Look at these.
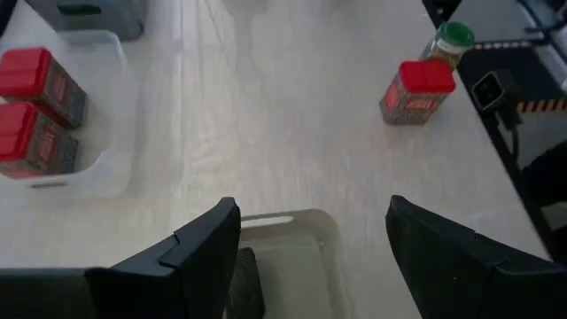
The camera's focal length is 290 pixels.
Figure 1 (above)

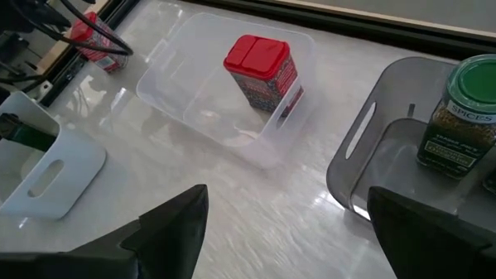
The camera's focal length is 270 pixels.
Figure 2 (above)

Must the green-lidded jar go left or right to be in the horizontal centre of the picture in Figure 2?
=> Left.
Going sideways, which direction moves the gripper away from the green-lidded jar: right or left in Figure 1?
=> Left.
